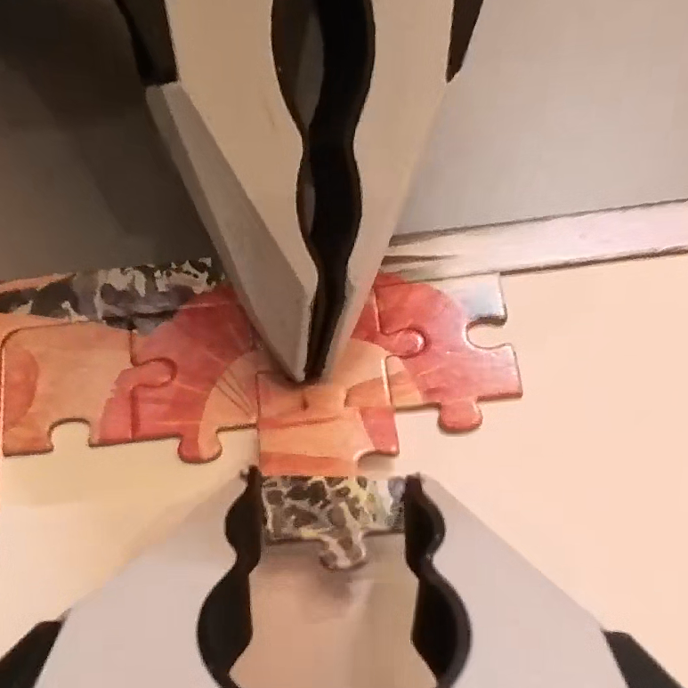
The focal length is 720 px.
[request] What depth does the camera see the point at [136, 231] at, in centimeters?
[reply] Its depth is about 20.7 centimeters.
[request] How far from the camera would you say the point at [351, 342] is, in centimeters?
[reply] I'd estimate 18.4 centimeters.
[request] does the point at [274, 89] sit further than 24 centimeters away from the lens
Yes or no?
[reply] No
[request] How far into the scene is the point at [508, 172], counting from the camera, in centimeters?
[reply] I'd estimate 21.1 centimeters.
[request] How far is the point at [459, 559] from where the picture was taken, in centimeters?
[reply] About 10.1 centimeters.
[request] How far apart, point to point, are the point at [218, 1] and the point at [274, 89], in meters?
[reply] Roughly 0.016 meters.
